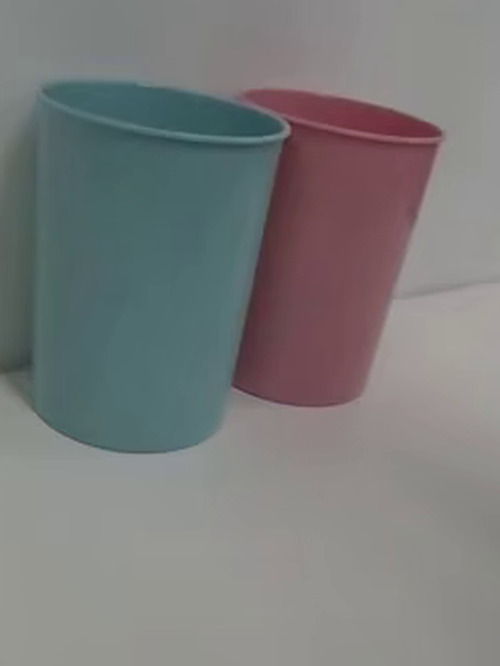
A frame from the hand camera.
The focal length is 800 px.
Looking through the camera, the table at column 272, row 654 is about 0.412 m away.
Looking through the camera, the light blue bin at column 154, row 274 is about 0.506 m away.
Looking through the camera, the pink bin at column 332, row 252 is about 0.613 m away.
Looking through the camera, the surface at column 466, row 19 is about 0.810 m away.
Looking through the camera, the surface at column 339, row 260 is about 0.618 m away.
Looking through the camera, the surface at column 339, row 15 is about 0.707 m away.
